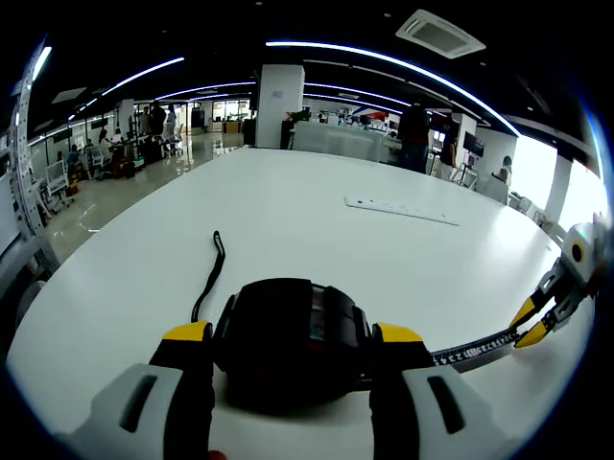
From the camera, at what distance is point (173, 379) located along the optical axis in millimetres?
48

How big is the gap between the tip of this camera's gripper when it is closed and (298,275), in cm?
10.0

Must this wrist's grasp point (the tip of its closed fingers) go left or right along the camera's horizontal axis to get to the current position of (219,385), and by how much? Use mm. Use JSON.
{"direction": "left", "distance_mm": 61}

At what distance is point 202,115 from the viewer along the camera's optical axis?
4943 millimetres

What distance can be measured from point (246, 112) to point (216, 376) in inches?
243.33

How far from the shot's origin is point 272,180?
0.48 metres

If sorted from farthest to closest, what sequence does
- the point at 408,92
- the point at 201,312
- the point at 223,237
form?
the point at 408,92, the point at 223,237, the point at 201,312

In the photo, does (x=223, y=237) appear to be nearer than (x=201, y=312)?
No

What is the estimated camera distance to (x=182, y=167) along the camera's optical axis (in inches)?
126.51

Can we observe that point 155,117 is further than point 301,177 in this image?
Yes

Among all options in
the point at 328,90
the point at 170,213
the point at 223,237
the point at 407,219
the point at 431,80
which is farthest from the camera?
the point at 328,90

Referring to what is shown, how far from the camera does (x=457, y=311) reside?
17.0 centimetres

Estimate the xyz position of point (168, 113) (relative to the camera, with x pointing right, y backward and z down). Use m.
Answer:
(-3.521, -3.877, -3.162)

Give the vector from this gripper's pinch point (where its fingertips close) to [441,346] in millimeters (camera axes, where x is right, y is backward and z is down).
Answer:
(133, -20, 52)

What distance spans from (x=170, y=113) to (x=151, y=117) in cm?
57.4

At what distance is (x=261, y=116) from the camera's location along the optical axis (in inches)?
175.62

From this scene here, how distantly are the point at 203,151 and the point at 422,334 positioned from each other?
4925 millimetres

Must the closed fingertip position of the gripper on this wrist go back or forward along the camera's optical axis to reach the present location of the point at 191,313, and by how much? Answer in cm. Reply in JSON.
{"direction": "forward", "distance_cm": 3.9}

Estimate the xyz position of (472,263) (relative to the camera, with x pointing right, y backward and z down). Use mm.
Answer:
(300, -254, 55)

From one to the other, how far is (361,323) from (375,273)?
0.492 ft

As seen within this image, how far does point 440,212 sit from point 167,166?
437.4 centimetres

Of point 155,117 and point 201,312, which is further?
point 155,117

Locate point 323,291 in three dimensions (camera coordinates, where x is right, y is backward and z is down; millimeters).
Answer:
(11, -90, 28)

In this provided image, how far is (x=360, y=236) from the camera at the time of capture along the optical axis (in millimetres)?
295

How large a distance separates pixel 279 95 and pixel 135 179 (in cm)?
382.8

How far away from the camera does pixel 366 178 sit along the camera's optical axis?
0.59 metres

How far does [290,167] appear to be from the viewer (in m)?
0.61
